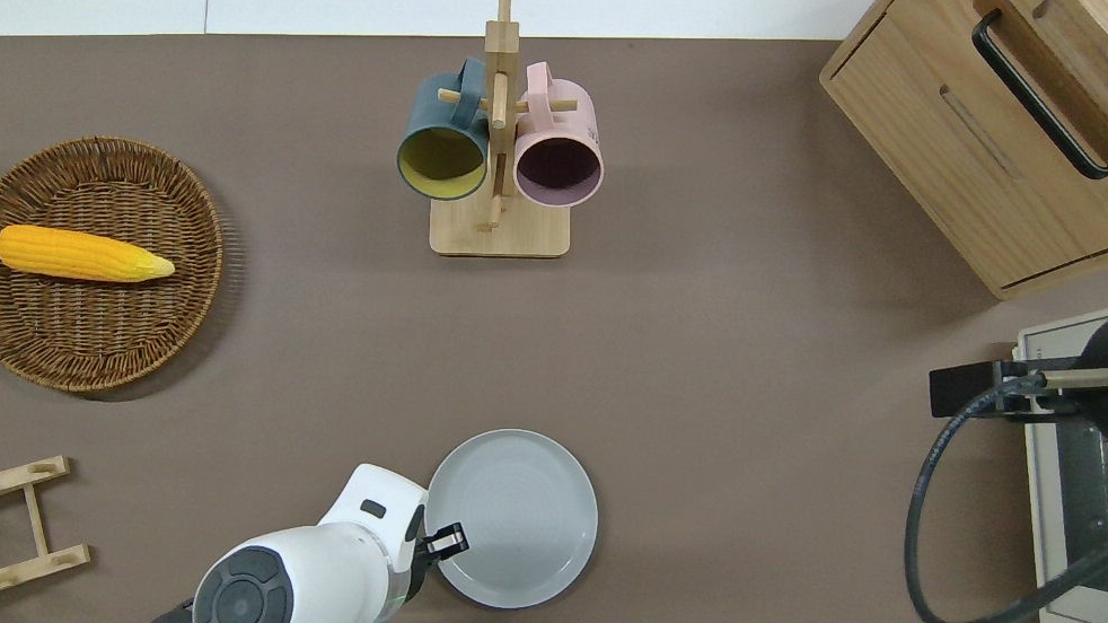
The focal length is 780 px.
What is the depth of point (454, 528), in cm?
73.9
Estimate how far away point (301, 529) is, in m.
0.554
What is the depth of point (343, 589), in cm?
53.6
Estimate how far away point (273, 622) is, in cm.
48.2
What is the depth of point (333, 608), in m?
0.523
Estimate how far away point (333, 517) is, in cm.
63.4
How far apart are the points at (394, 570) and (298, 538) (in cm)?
10.8
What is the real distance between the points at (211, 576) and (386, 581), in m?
0.142
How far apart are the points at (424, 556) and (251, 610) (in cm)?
22.9
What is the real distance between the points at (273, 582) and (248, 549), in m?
0.034
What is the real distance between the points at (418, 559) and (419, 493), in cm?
8.3
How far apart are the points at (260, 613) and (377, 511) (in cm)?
15.6
